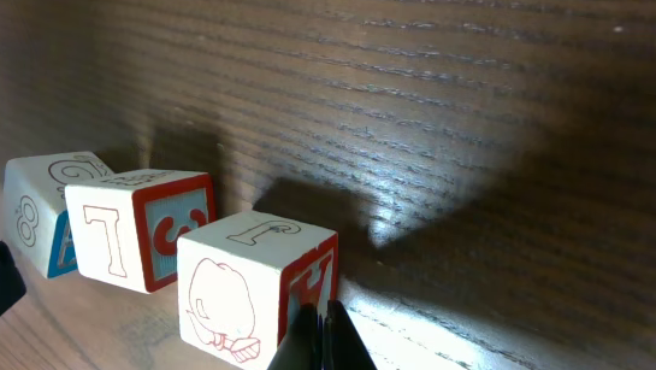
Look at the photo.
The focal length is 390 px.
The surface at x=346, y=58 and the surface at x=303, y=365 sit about 3 in from each other.
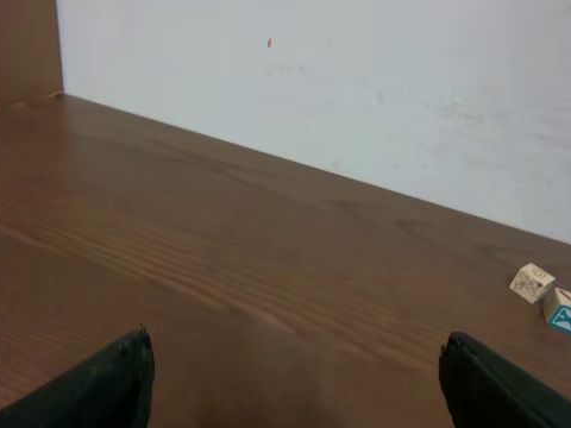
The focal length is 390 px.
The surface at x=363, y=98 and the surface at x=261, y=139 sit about 7 in from each other.
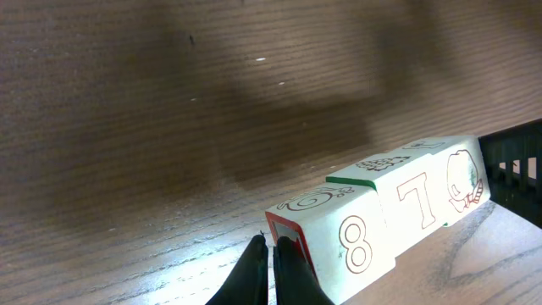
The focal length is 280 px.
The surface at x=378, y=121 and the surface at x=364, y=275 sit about 5 in from each other.
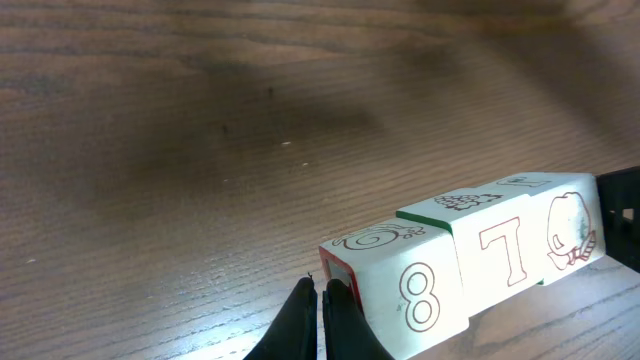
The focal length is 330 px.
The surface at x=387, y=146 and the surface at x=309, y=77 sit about 3 in from each other.
